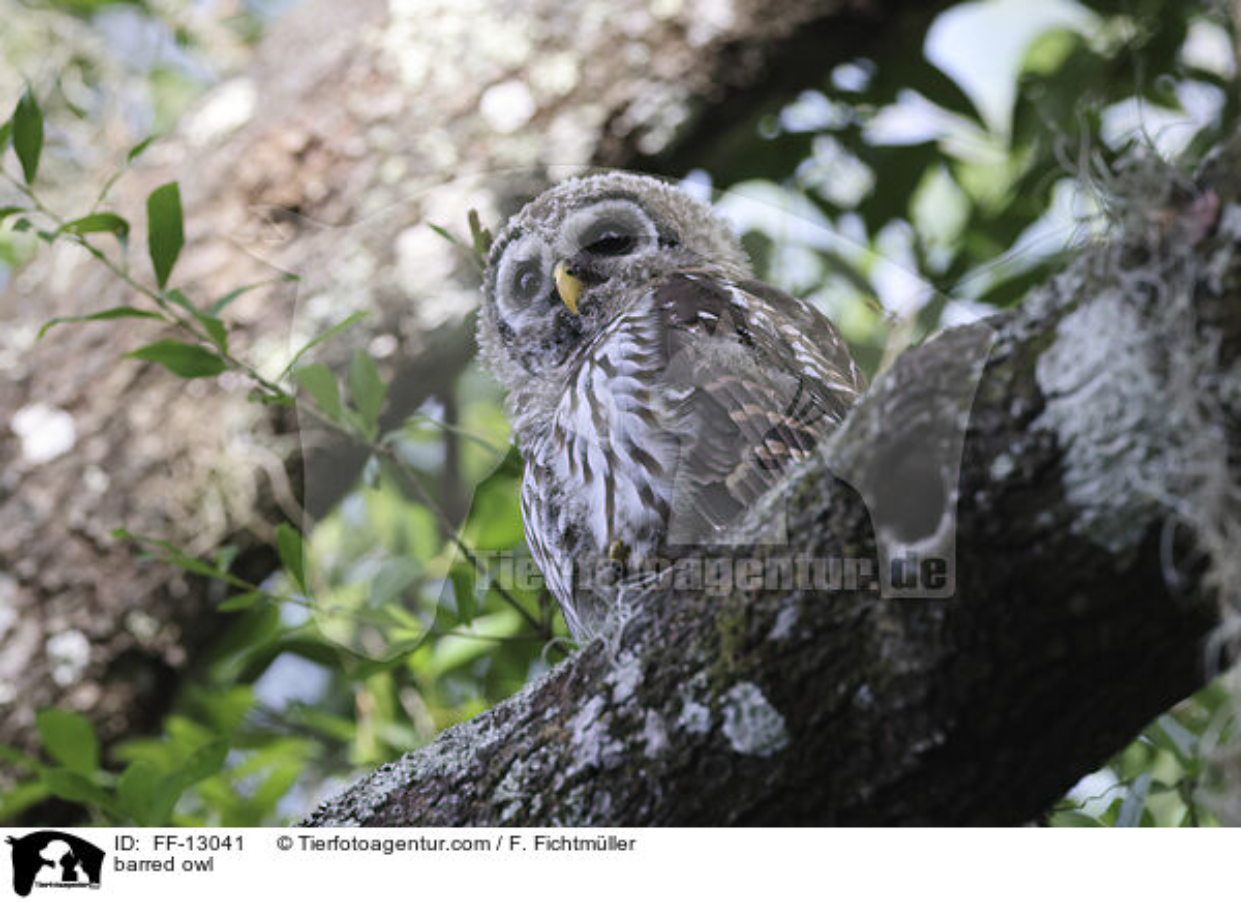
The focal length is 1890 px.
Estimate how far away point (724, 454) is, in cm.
108.1
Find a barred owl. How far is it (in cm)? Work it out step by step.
Location: (644, 379)
Opposite edges: (602, 627), (631, 176)
Size in the image = sqrt((631 - 602)^2 + (627 - 176)^2) = 452 px
Actual size ≈ 26.1 cm
Depth = focal length * actual size / size in the image = 1890 * 26.1 / 452 = 109.1 cm
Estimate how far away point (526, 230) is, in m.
1.045
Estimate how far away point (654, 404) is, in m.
1.104
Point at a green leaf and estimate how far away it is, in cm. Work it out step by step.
Location: (100, 317)
Opposite edges: (40, 327), (162, 317)
Size in the image = sqrt((162 - 40)^2 + (327 - 317)^2) = 122 px
Actual size ≈ 8.0 cm
Depth = focal length * actual size / size in the image = 1890 * 8.0 / 122 = 123.9 cm
